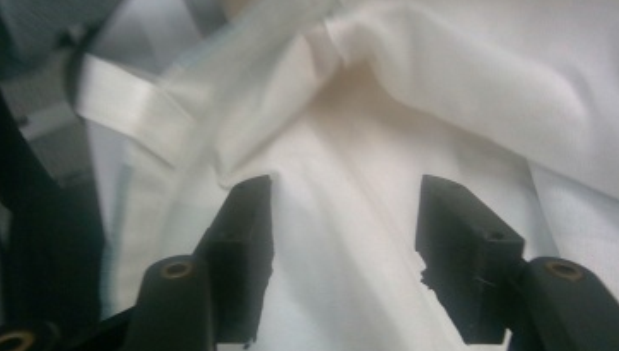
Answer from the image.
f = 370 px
Q1. I'd like the distance from the camera to pixel (x=229, y=278).
A1. 75 mm

Q2. Has pixel (x=81, y=259) got more than 200 mm of space between it and the camera?
A2. Yep

Q3. Could you tell me how far apart pixel (x=81, y=259) and pixel (x=582, y=223) really are?
A3. 363 mm

